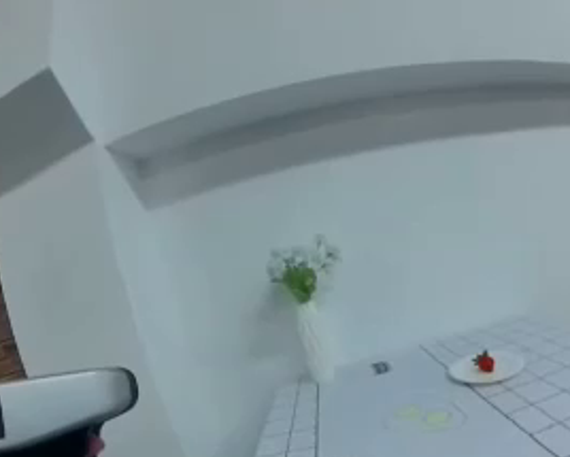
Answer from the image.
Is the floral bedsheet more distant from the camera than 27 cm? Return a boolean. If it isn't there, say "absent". absent
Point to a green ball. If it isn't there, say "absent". absent
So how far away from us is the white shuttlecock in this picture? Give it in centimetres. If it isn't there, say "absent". absent
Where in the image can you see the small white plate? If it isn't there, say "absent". (466, 375)
